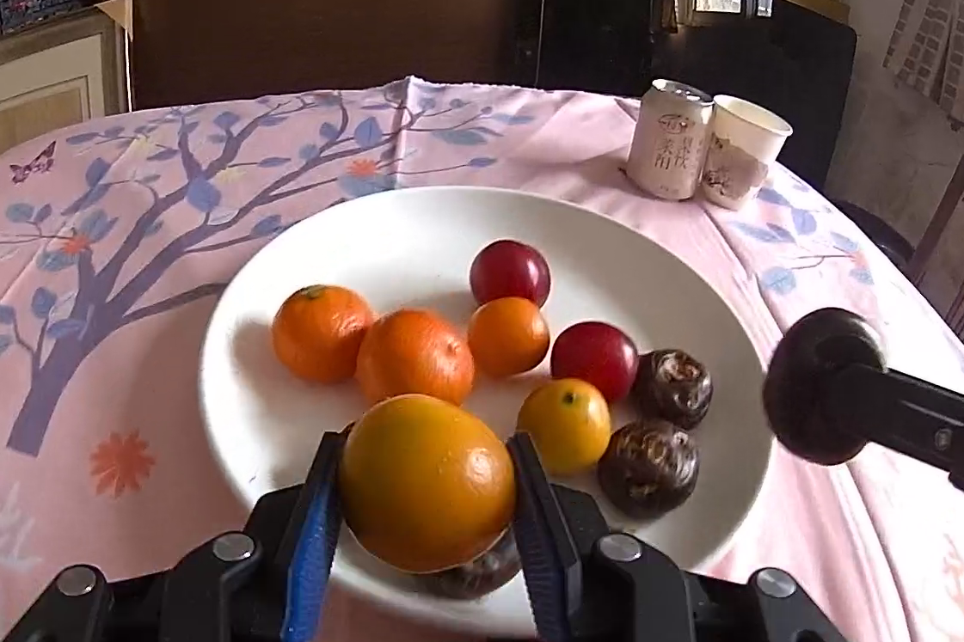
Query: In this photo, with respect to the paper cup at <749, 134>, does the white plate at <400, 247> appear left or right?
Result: Left.
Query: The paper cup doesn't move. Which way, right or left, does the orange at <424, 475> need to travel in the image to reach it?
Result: Right.
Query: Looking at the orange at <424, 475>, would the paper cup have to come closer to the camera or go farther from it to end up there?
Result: Closer.
